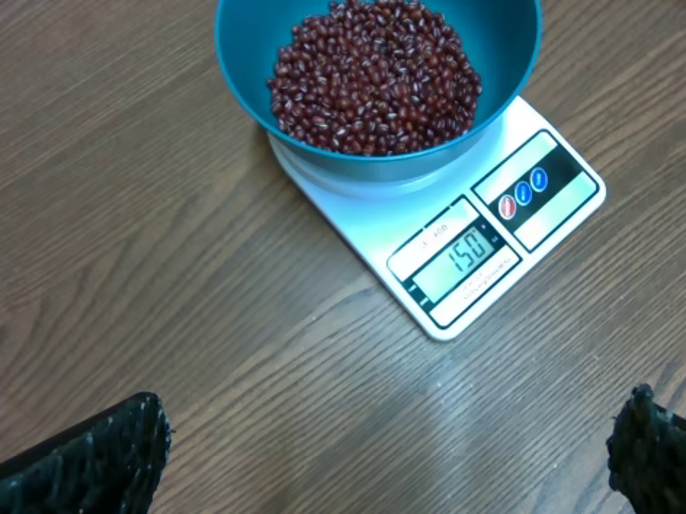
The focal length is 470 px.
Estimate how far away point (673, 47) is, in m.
0.355
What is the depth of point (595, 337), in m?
0.293
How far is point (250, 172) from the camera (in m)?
0.329
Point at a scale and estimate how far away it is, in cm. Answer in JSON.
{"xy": [491, 222], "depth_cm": 29.6}
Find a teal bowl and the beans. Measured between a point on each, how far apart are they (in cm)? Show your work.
Teal bowl: at (515, 34), depth ≈ 26.2 cm
Beans: at (374, 71), depth ≈ 28.5 cm
Difference in the image plane ≈ 8.1 cm
Depth difference = 28.5 - 26.2 = 2.3 cm
Distance = √(difference in the image plane² + depth difference²) = √(8.1² + 2.3²) = 8.4 cm
